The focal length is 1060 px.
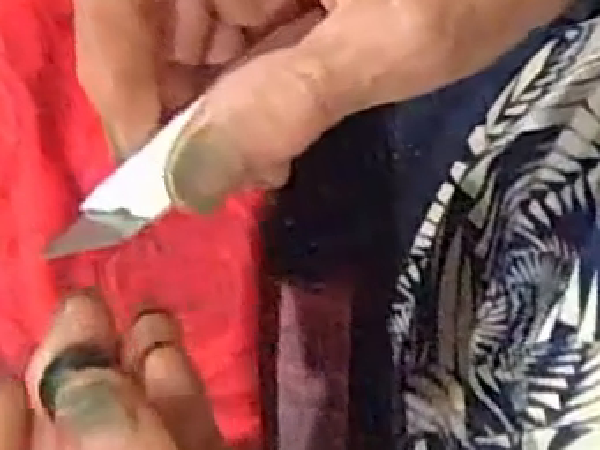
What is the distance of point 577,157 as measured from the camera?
32.8 cm

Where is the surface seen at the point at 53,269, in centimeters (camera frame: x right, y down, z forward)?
(-7.1, 1.2, 31.4)

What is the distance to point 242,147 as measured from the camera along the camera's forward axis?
0.218 meters

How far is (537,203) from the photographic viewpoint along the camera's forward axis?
33.1cm

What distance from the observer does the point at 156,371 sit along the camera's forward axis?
0.224m

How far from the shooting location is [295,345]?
32.1cm

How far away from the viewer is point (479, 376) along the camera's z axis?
0.323 meters

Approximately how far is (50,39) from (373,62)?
0.149m

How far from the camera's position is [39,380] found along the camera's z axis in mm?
226

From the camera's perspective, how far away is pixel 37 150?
322 mm

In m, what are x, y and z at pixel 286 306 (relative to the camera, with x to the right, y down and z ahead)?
(-0.004, 0.024, 0.325)

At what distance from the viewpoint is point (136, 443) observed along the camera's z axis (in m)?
0.215

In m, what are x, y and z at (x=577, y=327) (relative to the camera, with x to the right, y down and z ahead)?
(0.077, 0.028, 0.289)

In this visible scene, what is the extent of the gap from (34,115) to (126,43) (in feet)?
0.363
